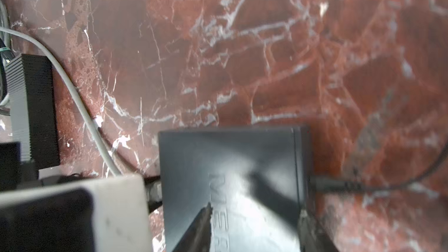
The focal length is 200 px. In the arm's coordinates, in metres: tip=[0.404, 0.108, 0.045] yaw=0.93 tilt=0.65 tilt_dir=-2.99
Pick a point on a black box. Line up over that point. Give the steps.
Black box: at (242, 169)
Spot straight below the gripper: (262, 203)
Offset right in the image ≈ -0.012 m
Offset up in the image ≈ 0.016 m
Image right, in the arm's axes = (cos(yaw), sin(yaw)) = (cos(0.93), sin(0.93)) = (0.598, 0.802)
Image up, in the arm's axes = (-sin(yaw), cos(yaw)) = (-0.802, 0.598)
Move = offset right × image right + offset up × image up = -0.012 × (0.598, 0.802) + 0.016 × (-0.802, 0.598) = (-0.020, 0.000) m
Goal = tip + move = (0.404, 0.108) + (-0.020, 0.000) = (0.384, 0.108) m
Distance to move = √((-0.020)² + 0.000²) = 0.02000 m
Lined up before moving (within 0.02 m)? 0.02000 ≥ 0.02, so no
